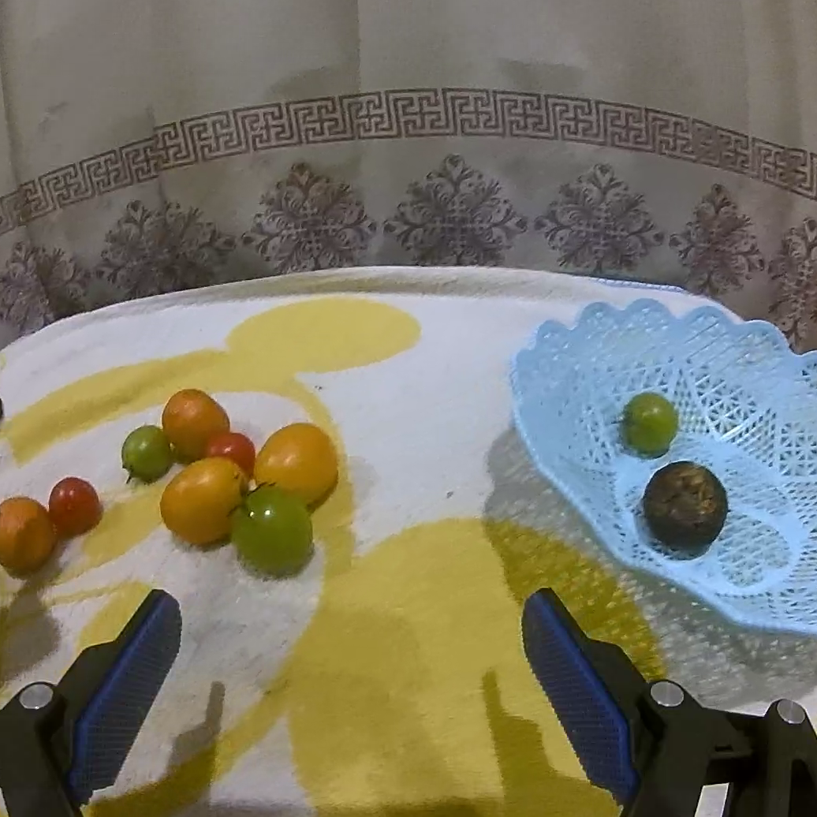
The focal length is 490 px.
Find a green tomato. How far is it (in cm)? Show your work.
Location: (271, 527)
Endpoints: (272, 486), (272, 574)
Size in the image = 574 - 486 = 88 px
Real size ≈ 3.5 cm
Distance = focal length × real size / size in the image = 490 × 3.5 / 88 = 19.5 cm
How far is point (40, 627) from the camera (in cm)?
18.1
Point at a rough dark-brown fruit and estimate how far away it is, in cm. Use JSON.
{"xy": [683, 502], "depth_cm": 15.8}
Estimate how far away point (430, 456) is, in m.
0.239
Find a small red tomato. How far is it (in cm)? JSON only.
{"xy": [74, 499], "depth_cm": 21.9}
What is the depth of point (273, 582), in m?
0.194
